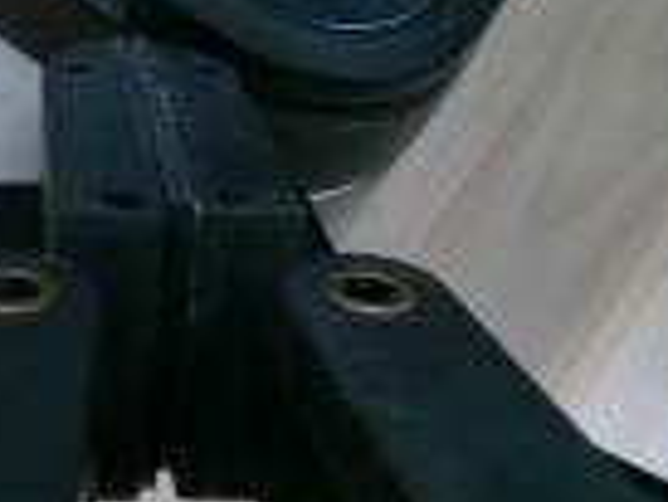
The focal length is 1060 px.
1. i need the depth for the spot at <221, 328>
8.1 cm
2. i need the depth for the spot at <309, 475>
7.8 cm
3. i need the depth for the spot at <480, 153>
21.5 cm
4. i need the depth for the spot at <216, 207>
7.8 cm
5. i need the depth for the spot at <650, 382>
20.3 cm
6. i need the depth for the spot at <582, 173>
22.0 cm
